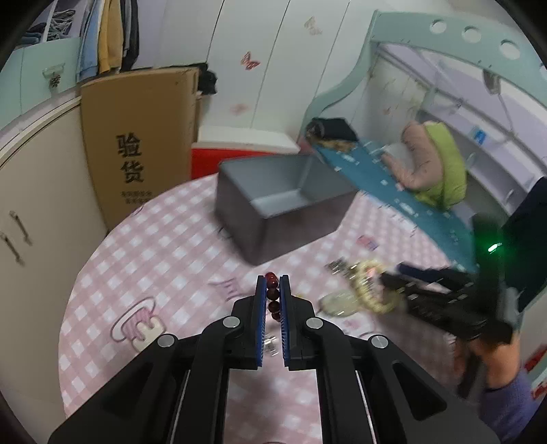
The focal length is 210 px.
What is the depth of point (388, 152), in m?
1.375
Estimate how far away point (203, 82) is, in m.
0.897
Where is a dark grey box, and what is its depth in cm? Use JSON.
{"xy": [276, 204], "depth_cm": 29.1}
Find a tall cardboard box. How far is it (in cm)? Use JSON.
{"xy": [137, 116], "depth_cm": 54.7}
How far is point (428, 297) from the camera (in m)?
0.156
